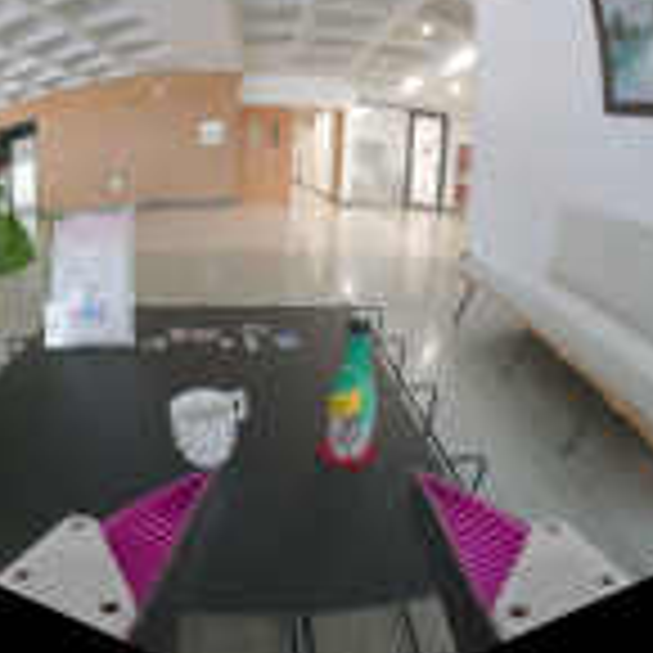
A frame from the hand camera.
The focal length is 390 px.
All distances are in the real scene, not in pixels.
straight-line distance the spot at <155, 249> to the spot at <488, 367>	11.1 ft
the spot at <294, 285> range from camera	9.3 ft
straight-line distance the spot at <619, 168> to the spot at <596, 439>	5.3 ft
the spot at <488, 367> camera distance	5.7 ft
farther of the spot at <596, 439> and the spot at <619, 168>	the spot at <619, 168>
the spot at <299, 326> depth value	3.4 ft
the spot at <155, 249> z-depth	12.4 ft
